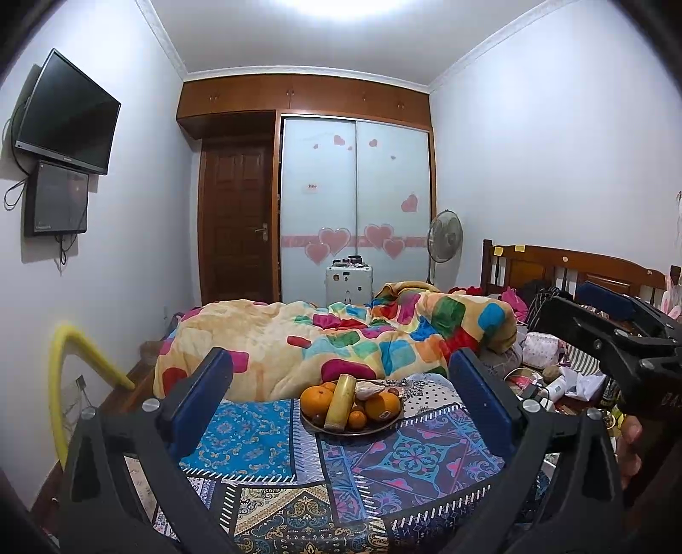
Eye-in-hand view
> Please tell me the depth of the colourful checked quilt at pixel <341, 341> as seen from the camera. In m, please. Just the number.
0.91
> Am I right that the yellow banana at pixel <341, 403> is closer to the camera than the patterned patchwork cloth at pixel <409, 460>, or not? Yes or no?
no
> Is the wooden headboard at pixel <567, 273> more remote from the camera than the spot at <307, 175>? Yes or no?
no
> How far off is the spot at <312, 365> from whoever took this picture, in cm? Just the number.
68
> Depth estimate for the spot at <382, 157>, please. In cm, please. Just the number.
228
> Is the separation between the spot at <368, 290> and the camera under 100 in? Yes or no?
yes
